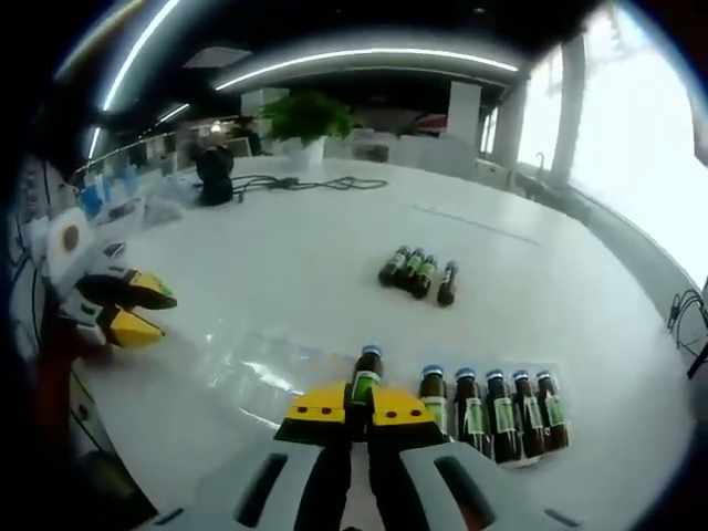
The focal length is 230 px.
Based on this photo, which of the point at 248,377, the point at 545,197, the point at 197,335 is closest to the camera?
the point at 248,377

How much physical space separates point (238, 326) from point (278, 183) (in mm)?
499

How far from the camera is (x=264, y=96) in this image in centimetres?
377.8

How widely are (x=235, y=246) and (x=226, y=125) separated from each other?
5697 millimetres

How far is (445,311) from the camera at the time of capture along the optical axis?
0.218m

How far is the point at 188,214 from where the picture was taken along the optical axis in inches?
16.26

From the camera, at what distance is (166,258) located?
0.260 metres

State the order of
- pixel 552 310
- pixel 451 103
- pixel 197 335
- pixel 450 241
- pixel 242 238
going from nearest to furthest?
pixel 197 335
pixel 552 310
pixel 242 238
pixel 450 241
pixel 451 103

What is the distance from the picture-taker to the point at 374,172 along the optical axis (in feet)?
2.668

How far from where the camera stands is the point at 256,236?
32.7 cm

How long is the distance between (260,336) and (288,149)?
0.828 metres

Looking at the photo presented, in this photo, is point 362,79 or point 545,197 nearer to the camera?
point 545,197

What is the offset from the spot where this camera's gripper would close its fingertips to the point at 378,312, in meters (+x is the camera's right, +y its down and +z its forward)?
(0.002, -0.016, 0.084)

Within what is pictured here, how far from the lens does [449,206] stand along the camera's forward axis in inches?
20.49

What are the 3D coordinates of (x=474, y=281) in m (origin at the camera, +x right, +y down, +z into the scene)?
(0.134, 0.014, 0.263)

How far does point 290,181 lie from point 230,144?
2.931 meters

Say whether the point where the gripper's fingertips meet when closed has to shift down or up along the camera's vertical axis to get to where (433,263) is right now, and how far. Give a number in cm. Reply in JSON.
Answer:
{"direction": "up", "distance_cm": 6.3}

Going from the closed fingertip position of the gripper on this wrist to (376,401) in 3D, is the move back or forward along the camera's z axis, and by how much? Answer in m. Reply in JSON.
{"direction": "back", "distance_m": 0.042}

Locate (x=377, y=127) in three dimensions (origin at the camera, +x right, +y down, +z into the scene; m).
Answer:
(0.267, -2.957, 4.183)

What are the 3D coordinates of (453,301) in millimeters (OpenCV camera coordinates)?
(89, 32, 223)

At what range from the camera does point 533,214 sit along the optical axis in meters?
0.611

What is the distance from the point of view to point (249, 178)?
2.208 feet

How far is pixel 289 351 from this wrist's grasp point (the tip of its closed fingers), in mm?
81

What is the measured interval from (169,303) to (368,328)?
181 mm

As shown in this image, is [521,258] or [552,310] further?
[521,258]

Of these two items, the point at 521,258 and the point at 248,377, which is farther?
the point at 521,258

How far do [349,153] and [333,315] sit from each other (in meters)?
3.873
